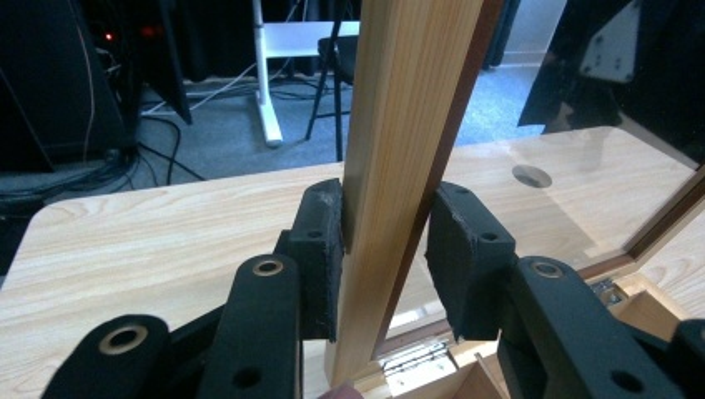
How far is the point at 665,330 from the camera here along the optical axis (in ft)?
0.761

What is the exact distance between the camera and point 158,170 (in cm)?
134.8

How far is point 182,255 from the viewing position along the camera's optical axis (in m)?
0.326

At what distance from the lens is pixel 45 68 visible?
3.537 feet

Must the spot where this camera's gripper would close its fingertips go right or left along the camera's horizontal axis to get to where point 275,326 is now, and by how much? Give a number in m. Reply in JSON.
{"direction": "left", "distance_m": 0.021}

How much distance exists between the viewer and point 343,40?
1273 millimetres

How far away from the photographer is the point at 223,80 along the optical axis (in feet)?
6.192

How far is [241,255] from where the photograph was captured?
1.087 ft

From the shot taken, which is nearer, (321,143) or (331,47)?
(331,47)

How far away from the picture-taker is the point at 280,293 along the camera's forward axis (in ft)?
0.206

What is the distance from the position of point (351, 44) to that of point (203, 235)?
108.5 centimetres

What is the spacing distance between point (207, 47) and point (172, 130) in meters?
0.513

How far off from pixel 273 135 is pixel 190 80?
711 mm

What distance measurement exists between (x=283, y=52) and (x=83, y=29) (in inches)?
30.36

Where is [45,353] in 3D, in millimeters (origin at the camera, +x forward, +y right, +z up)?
(252, -216, -108)

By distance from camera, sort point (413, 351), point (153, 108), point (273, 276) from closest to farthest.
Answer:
point (273, 276)
point (413, 351)
point (153, 108)

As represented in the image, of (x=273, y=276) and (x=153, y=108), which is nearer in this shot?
(x=273, y=276)

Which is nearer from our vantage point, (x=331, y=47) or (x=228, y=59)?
(x=331, y=47)

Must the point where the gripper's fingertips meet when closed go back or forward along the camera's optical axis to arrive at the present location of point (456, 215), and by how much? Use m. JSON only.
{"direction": "back", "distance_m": 0.029}

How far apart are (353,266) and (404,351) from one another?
11.5 cm

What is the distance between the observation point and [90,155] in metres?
1.296

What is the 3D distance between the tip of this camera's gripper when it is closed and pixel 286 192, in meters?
0.301

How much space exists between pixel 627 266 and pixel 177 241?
0.369 metres

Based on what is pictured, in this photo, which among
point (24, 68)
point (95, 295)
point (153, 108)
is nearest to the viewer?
point (95, 295)

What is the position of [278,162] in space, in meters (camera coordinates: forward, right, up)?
(1.440, -0.295, 0.151)

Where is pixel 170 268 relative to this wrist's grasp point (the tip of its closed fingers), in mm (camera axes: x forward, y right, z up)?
(201, -169, -53)

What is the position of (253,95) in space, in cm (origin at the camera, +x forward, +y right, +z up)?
(185.5, -51.0, 53.7)
